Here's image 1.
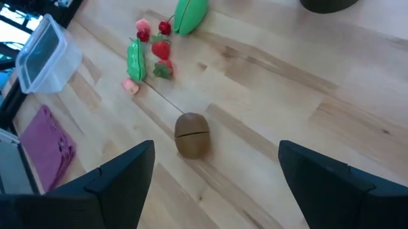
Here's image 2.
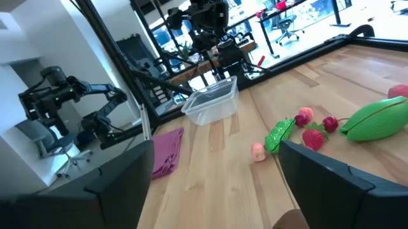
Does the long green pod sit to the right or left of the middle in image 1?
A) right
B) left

B

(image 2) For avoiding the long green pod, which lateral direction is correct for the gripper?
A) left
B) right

A

